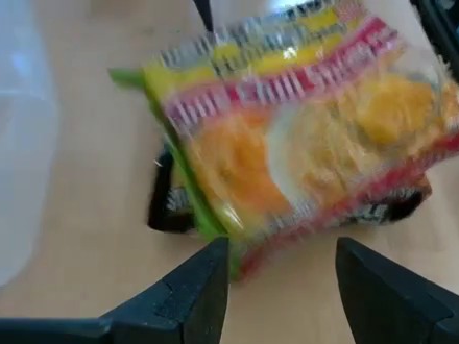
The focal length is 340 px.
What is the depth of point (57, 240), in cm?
16.0
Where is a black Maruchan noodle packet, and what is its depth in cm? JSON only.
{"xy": [171, 214], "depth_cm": 15.2}
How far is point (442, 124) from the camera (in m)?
0.13
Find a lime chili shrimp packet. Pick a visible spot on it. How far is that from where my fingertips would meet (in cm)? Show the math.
Where the fingertips would meet: pixel (281, 250), depth: about 11.0 cm
Lime chili shrimp packet: pixel (313, 113), depth: about 13.1 cm
Forward = object depth - fingertip depth = 13.1 - 11.0 = 2.1 cm
Right of the fingertips: about 1.4 cm
Down from the fingertips: about -4.9 cm
Distance = sqrt(forward^2 + right^2 + down^2) = sqrt(2.1^2 + 1.4^2 + (-4.9)^2) = 5.5 cm
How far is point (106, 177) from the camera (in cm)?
18.1
